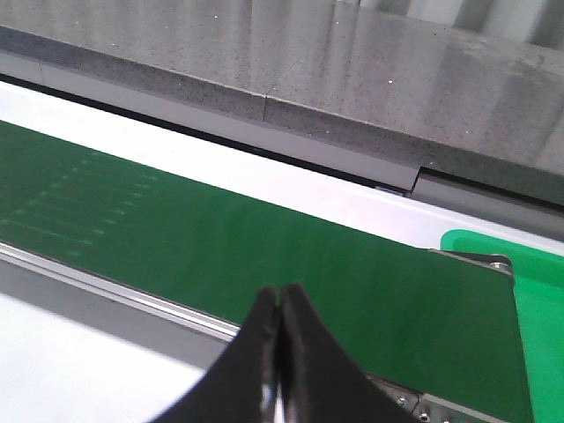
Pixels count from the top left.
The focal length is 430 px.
In this photo, of the spot at (419, 218) and the spot at (176, 302), the more distant one is the spot at (419, 218).
From the lens, the spot at (215, 148) is about 0.629 metres away.
Weighing the spot at (83, 79) against the spot at (428, 167) for camera distance, the nearer is the spot at (428, 167).
From the look of it, the spot at (445, 372) is 0.312 metres from the camera.
